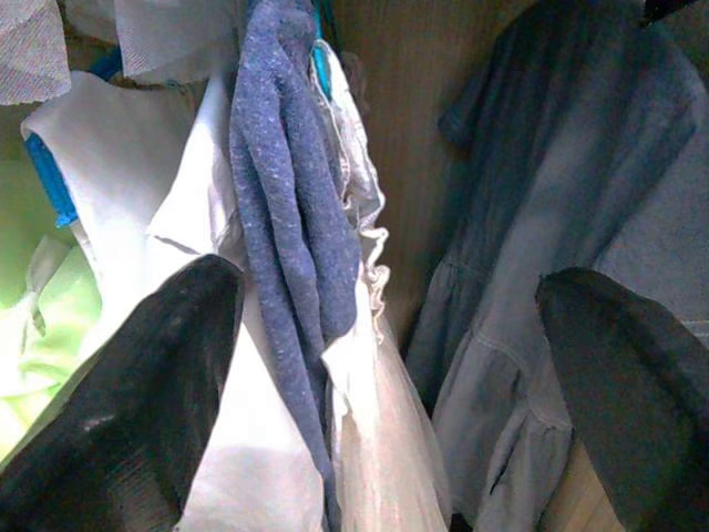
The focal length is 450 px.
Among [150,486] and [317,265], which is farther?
[317,265]

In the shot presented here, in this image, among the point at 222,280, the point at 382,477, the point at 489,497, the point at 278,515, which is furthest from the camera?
the point at 489,497

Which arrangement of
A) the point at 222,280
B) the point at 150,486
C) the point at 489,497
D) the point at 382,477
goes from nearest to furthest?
the point at 150,486, the point at 222,280, the point at 382,477, the point at 489,497

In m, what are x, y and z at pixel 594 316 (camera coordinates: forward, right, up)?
(0.080, 0.042, -0.010)

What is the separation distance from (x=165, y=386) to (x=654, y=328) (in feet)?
0.241

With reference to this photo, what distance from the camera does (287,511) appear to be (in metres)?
0.190

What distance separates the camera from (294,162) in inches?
5.88

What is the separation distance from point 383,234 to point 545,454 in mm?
269

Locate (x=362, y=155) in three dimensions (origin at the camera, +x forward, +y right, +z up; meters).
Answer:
(0.167, 0.002, 0.039)

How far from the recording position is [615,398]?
0.074m

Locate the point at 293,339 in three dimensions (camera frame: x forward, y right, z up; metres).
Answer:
(0.182, -0.026, -0.032)

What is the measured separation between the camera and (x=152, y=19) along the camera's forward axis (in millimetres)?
168

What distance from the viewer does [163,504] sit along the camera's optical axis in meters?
0.065

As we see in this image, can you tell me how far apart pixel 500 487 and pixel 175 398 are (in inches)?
16.33

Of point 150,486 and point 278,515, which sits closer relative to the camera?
point 150,486

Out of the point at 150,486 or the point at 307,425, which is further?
the point at 307,425

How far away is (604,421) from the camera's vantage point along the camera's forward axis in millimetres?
78

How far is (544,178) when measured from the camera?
12.50 inches

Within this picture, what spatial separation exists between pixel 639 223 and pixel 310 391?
0.635 ft

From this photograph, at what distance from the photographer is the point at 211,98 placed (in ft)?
0.580

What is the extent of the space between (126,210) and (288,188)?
0.361 ft

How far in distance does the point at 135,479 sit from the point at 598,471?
0.252 ft

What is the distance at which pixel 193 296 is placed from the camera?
7.6cm
